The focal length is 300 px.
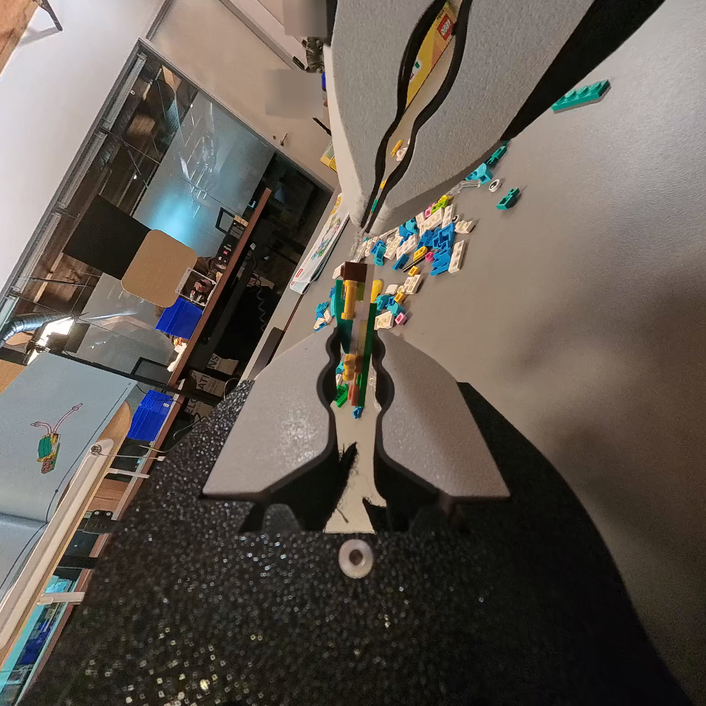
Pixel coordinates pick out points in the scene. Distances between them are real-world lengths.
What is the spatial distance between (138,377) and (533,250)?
1.741m

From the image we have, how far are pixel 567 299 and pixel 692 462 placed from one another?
2.98 inches

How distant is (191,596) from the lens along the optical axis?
4.5cm

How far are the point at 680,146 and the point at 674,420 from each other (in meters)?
0.118

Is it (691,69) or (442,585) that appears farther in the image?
(691,69)

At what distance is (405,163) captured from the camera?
0.345ft

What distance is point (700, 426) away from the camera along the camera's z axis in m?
0.088

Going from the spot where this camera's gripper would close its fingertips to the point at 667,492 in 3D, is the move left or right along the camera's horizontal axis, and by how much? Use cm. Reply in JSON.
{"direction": "right", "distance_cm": 9.3}

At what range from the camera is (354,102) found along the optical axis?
91mm

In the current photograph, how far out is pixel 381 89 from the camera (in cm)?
8.7

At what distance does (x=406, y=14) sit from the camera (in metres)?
0.076

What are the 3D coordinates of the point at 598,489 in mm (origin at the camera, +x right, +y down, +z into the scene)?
(83, 47, 101)

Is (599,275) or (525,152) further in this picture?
(525,152)

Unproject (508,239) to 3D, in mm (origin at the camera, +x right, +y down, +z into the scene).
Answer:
(96, -70, 183)

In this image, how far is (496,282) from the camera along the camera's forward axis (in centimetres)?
17.5

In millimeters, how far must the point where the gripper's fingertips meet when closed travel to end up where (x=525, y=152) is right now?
184

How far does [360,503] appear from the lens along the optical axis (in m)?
0.191

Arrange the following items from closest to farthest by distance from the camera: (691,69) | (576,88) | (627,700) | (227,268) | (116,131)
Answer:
(627,700)
(691,69)
(576,88)
(227,268)
(116,131)

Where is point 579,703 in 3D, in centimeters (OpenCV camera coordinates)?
(2.8, 4.3, 3.6)

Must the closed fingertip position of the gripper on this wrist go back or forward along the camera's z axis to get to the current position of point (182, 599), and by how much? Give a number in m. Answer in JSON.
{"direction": "back", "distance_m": 0.099}

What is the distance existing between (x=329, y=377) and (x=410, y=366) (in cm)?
2.8

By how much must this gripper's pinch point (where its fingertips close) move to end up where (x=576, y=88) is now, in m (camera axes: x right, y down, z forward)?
(0.141, -0.159, 0.044)

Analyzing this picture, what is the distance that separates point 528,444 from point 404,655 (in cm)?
5.4

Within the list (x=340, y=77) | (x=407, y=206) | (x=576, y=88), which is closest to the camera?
(x=340, y=77)

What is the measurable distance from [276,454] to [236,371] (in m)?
4.117

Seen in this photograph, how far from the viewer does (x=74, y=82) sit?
2.784 m

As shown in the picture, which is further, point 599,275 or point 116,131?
point 116,131
